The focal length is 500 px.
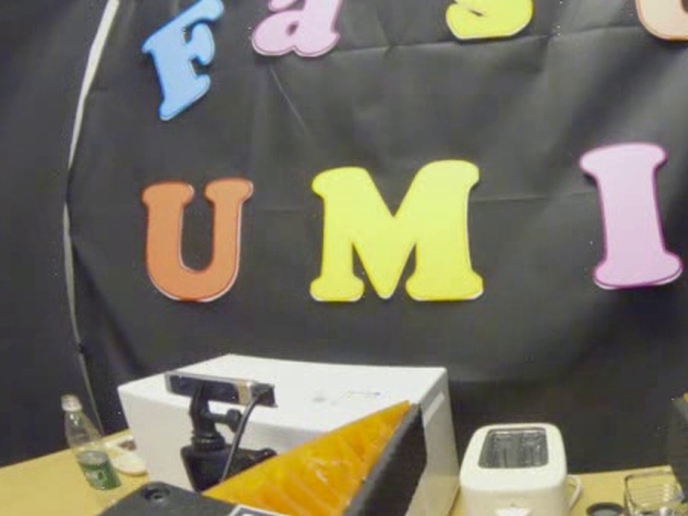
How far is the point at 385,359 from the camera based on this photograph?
0.979 m

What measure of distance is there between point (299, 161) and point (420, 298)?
17.06 inches

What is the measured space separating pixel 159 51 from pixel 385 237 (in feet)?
2.837

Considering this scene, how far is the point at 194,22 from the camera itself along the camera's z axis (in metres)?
1.173

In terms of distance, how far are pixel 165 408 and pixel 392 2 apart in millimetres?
1019

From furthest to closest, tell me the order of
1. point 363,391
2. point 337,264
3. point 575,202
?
point 337,264
point 575,202
point 363,391

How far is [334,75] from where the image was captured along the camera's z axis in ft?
3.408

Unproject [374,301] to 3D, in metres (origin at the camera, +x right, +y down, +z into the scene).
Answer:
(0.060, 0.100, 0.997)

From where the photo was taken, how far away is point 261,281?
109.0 cm

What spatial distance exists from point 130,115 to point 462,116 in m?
0.866

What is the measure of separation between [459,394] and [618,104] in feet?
2.378

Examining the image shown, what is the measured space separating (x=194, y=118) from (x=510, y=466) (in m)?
1.084

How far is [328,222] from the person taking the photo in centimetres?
104.5

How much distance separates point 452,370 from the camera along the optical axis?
0.917 metres

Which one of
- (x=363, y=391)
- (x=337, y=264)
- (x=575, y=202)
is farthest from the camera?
(x=337, y=264)

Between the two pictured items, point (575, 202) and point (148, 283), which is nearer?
point (575, 202)

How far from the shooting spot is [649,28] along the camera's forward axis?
2.453 feet

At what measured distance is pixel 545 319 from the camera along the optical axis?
839mm

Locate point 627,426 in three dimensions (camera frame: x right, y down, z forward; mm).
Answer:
(503, 383, 765)

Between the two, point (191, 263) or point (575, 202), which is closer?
point (575, 202)

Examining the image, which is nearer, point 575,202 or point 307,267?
point 575,202

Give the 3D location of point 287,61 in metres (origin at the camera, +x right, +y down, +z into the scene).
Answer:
(-0.167, -0.517, 1.100)

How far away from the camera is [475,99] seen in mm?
916
